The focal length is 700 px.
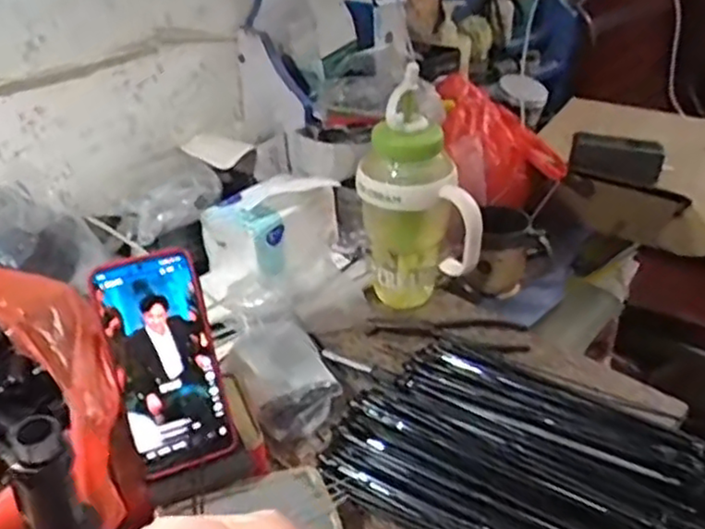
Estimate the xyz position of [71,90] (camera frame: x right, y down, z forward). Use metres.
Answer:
(-0.328, -0.204, 0.819)

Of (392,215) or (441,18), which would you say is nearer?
(392,215)

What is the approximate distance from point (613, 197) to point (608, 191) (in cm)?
1.1

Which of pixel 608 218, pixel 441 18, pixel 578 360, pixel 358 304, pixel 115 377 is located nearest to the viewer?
pixel 115 377

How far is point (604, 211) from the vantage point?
1104mm

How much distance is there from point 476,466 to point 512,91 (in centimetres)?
79.2

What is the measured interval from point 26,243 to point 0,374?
0.233m

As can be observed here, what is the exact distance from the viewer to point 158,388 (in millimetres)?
537

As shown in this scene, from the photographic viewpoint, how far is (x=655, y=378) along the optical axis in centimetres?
157.6

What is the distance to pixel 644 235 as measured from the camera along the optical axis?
3.584ft

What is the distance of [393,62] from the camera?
106.1cm

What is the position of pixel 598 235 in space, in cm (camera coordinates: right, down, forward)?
(39.5, -4.7, 112.6)

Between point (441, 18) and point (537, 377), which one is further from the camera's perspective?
point (441, 18)

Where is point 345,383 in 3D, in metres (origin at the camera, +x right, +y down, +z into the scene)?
(-0.007, 0.119, 0.704)

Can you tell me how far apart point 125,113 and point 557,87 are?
920 millimetres

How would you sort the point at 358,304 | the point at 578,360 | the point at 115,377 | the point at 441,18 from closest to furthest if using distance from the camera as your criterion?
the point at 115,377, the point at 578,360, the point at 358,304, the point at 441,18

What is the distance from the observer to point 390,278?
81.9 cm

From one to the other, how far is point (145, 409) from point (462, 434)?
0.268 m

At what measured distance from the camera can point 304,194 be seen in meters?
0.842

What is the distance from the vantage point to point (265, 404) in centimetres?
62.5

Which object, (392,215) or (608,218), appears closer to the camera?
(392,215)

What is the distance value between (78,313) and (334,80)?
1.833 ft

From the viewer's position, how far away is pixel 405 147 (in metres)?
0.728
